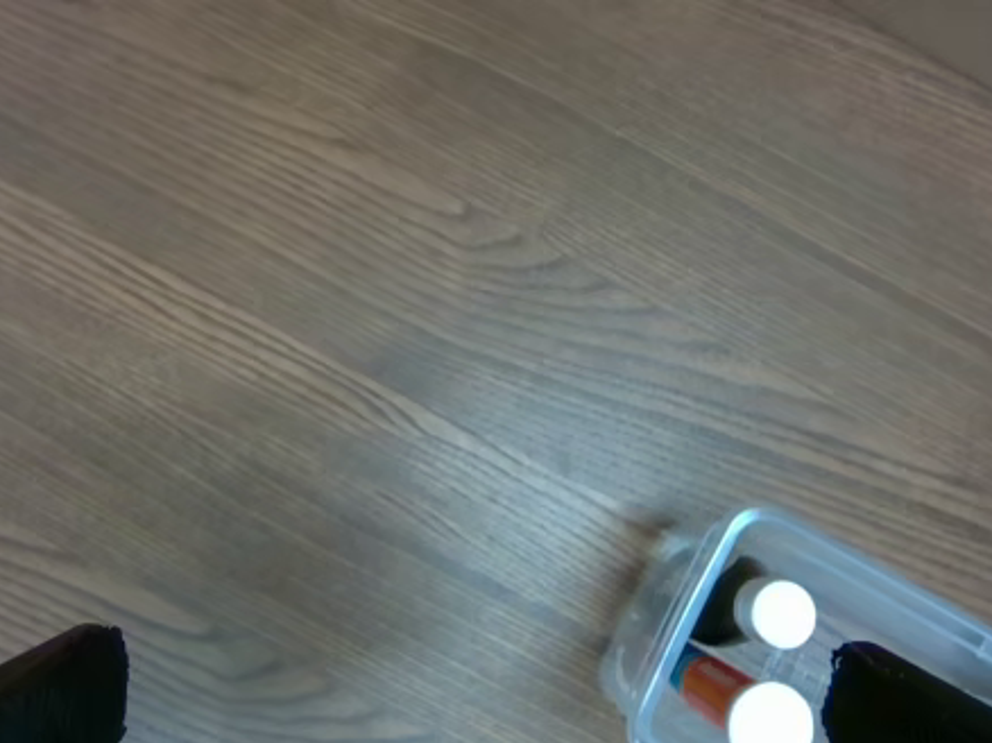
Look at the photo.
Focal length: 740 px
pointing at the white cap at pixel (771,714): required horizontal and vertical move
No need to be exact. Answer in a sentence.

To face the white cap at pixel (771,714) head-on, the hand should translate 12 centimeters to the right and 17 centimeters down.

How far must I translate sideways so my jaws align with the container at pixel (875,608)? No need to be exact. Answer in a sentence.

Laterally, the container at pixel (875,608) lies away from the gripper tips by 24 centimeters to the right.

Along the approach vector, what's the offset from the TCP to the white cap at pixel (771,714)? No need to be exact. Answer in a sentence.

Measured along the approach axis, the fingertips are short of the white cap at pixel (771,714) by 14 centimeters.

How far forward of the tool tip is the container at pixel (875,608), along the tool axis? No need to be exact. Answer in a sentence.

Looking down the gripper's axis, the fingertips are behind the container at pixel (875,608) by 28 centimeters.

